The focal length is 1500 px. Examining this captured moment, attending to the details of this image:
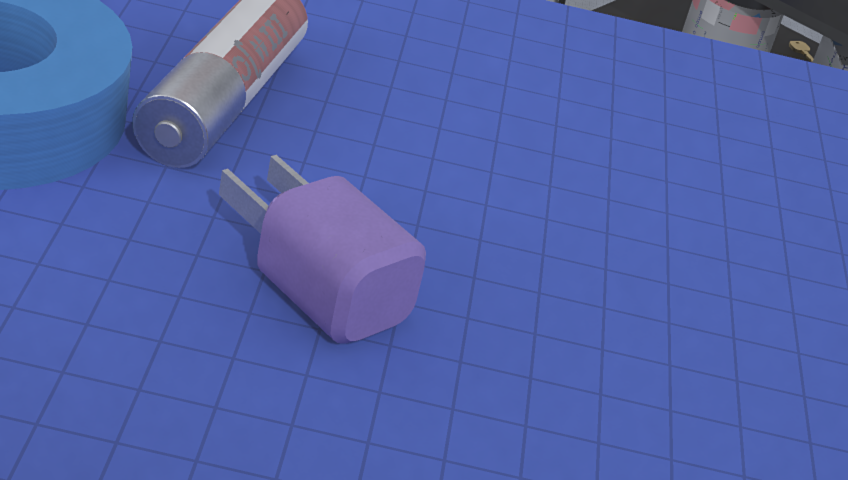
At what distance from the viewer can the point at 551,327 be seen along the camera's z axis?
1.040ft

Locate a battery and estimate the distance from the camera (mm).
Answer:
(217, 80), 338 mm

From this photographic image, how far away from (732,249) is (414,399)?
0.10 meters

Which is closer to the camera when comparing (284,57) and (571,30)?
(284,57)

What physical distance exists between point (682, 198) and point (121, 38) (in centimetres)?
14.0

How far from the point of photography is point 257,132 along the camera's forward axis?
0.36 meters

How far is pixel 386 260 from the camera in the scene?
29.0cm

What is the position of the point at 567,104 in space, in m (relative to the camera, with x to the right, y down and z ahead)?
(0.038, -0.036, 0.396)

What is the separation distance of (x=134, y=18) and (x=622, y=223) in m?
0.14

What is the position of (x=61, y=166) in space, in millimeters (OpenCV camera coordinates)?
(-78, -16, 324)

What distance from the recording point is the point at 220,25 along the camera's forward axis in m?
0.36

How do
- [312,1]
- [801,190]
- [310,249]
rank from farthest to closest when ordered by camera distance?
1. [312,1]
2. [801,190]
3. [310,249]

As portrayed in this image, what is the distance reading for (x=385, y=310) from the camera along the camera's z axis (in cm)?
29.9

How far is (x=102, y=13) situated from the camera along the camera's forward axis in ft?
1.14

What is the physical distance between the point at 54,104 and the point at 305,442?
0.10m

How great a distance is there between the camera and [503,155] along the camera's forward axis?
0.37 meters

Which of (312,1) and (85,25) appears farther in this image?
(312,1)

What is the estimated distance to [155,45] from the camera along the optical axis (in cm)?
37.9
